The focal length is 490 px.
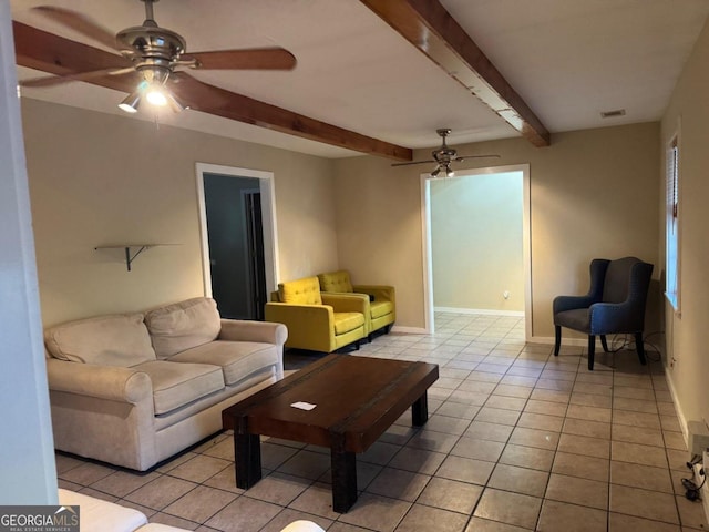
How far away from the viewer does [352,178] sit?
258 inches

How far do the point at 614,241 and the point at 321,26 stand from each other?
165 inches

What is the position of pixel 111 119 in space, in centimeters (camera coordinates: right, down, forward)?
(-188, -114, 378)

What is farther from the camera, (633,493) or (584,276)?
(584,276)

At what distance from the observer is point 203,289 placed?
4.59 metres

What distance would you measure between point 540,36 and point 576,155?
3130mm

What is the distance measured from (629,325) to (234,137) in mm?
4177

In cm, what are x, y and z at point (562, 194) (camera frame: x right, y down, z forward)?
(228, -79, 538)

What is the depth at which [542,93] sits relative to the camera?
3.64 m

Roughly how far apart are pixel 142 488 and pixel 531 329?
441cm

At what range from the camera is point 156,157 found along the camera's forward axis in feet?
13.6

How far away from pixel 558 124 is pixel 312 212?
2996 millimetres

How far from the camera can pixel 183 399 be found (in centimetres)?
310

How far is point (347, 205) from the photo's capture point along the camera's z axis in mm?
6641

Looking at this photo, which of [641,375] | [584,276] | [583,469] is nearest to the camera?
[583,469]

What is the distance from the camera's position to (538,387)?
4156 mm

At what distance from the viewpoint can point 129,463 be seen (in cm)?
289

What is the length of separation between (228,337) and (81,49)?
2.53 m

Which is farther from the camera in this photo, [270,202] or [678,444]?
[270,202]

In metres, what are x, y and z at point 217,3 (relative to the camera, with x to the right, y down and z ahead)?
(-0.56, -1.08, 2.02)

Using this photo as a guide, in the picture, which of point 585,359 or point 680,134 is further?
point 585,359

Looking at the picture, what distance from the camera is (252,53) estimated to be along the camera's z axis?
2012mm

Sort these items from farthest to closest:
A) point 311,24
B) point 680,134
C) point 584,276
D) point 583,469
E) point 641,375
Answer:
point 584,276, point 641,375, point 680,134, point 583,469, point 311,24
